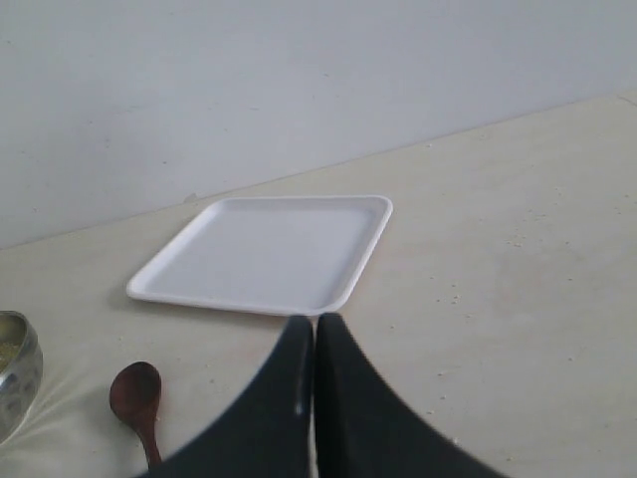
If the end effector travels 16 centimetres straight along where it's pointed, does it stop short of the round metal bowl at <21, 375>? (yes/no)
Yes

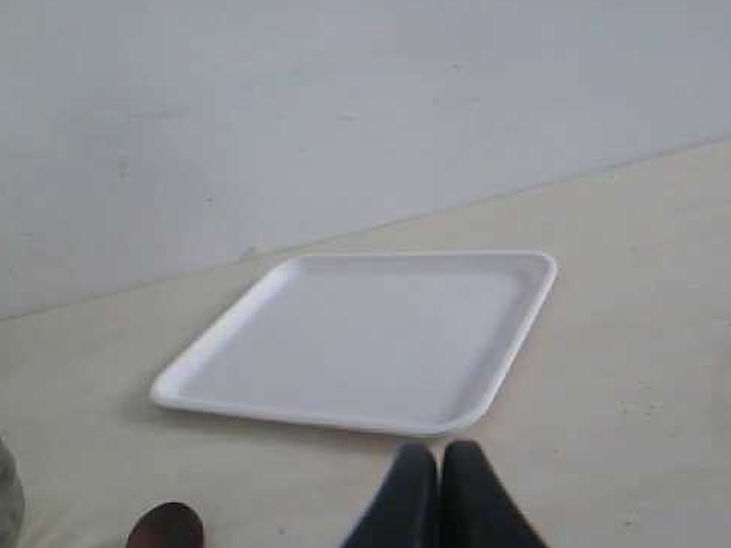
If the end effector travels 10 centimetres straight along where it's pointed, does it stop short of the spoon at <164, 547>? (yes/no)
Yes

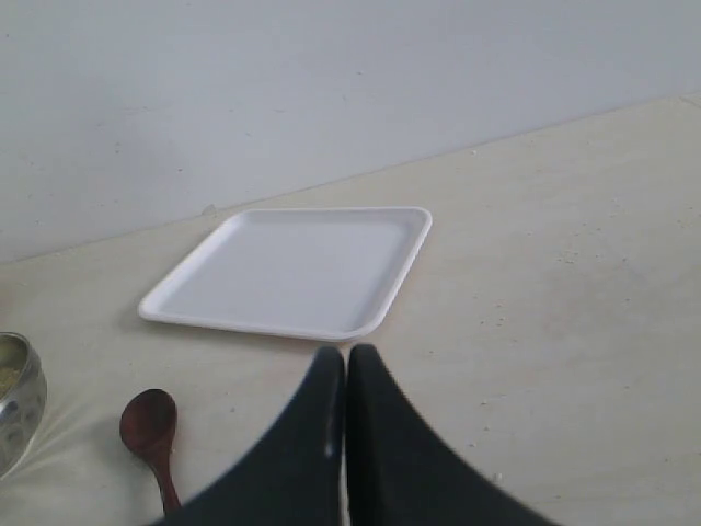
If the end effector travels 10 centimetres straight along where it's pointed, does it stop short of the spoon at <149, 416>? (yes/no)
Yes

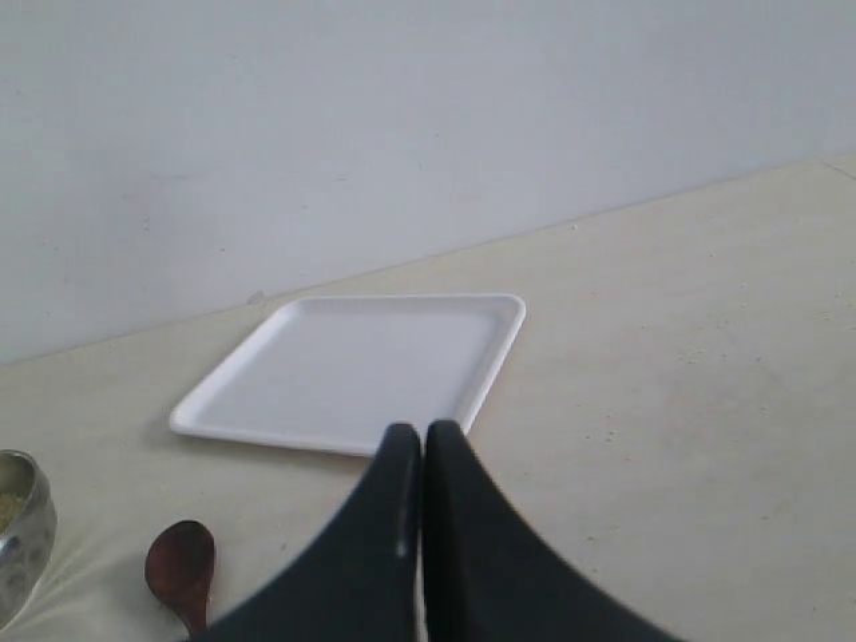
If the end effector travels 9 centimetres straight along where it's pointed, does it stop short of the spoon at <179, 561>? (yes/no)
Yes

